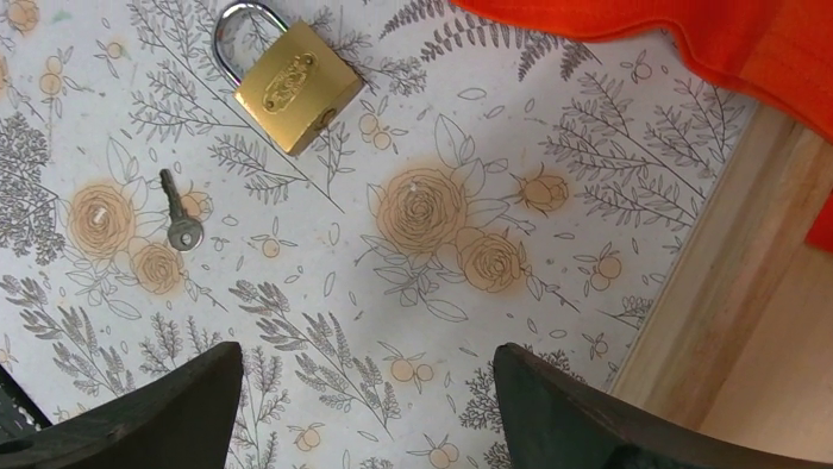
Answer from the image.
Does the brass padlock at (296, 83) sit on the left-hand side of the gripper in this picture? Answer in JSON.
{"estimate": true}

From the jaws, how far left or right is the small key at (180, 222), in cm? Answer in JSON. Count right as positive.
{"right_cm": -10}

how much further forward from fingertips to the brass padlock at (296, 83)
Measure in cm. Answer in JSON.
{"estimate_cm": 14}

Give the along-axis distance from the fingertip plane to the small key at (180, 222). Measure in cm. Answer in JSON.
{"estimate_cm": 12}

